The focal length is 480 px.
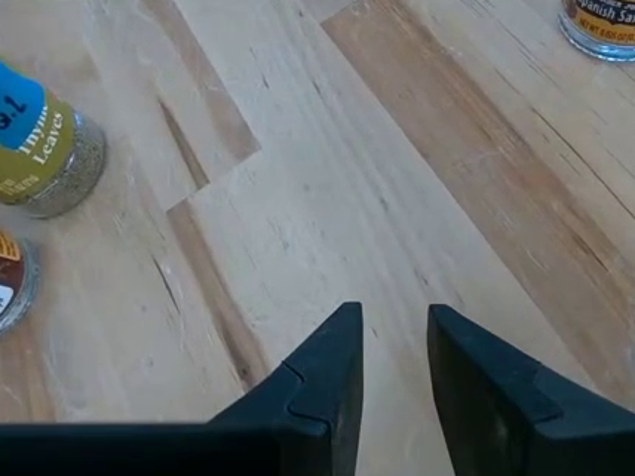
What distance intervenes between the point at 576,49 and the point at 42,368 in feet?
0.704

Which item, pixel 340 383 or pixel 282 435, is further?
pixel 340 383

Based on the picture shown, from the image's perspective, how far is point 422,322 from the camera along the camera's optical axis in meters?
0.142

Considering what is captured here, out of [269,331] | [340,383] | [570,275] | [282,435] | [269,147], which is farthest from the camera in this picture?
[269,147]

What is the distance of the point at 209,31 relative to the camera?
8.01 inches

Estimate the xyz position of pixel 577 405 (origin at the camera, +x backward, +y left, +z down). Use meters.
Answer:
(-0.059, -0.033, 0.022)

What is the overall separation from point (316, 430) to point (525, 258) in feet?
0.350

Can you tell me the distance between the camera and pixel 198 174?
18.2cm

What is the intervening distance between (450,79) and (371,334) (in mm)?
92

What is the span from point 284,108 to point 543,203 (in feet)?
0.320

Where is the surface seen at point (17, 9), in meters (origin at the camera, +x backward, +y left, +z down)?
(-0.243, 0.145, -0.111)

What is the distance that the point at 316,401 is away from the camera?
0.207 ft

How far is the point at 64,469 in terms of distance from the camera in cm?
3.7

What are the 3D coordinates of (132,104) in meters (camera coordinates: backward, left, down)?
(-0.202, 0.075, -0.055)

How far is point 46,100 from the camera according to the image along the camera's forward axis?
17.1 cm

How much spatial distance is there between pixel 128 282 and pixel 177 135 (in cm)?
5.9

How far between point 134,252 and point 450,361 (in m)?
0.131

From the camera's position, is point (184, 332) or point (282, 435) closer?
point (282, 435)

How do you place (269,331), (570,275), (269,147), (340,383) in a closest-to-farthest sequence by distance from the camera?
(340,383) < (570,275) < (269,331) < (269,147)

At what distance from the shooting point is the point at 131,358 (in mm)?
166

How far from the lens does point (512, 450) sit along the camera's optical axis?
6.1cm

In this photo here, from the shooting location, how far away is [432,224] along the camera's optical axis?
5.94 inches

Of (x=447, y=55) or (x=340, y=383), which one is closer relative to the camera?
(x=340, y=383)
